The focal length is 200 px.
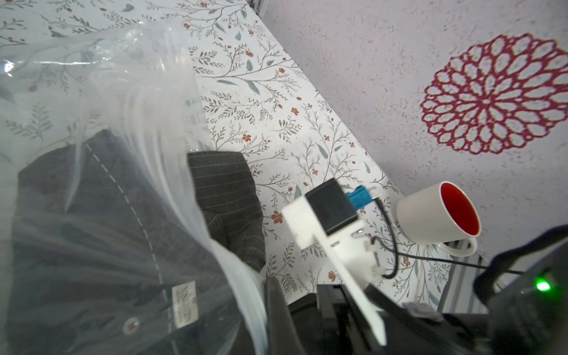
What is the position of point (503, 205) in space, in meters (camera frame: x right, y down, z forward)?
(0.429, 0.051, 0.363)

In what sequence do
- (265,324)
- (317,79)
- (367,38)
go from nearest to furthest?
(265,324), (367,38), (317,79)

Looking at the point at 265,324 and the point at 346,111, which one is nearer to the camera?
the point at 265,324

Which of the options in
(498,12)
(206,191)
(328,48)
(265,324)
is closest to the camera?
(265,324)

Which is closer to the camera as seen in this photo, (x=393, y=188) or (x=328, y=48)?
(x=393, y=188)

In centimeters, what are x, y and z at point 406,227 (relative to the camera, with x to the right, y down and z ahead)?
(24.2, 8.6, 35.2)

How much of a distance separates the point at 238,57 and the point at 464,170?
1.583 ft

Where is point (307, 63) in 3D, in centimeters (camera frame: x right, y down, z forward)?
(9.8, -27.7, 52.1)

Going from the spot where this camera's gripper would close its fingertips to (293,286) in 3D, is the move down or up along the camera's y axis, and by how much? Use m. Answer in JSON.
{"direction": "down", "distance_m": 0.078}

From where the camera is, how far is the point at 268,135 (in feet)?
1.085

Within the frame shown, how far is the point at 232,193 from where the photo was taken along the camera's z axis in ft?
0.781

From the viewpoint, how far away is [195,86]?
31.1 centimetres

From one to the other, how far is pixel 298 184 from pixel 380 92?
0.956ft

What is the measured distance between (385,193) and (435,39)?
262 mm

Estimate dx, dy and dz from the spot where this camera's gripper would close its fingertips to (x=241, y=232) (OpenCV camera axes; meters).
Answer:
(-0.033, 0.010, 0.133)

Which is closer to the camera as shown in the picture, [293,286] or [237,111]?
[293,286]

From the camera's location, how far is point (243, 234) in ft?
0.737

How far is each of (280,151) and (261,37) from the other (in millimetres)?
281

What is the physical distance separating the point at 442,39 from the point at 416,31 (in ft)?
0.144

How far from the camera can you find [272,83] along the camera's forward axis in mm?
389

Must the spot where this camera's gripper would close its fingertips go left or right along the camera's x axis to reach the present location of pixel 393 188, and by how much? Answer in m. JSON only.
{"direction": "right", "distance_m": 0.255}

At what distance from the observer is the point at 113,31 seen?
0.990ft

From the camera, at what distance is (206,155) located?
0.247 meters

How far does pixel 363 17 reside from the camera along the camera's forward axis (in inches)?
15.57

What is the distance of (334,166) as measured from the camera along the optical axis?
1.184 ft

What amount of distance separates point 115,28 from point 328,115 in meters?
0.391

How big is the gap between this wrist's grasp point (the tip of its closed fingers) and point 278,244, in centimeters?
17.0
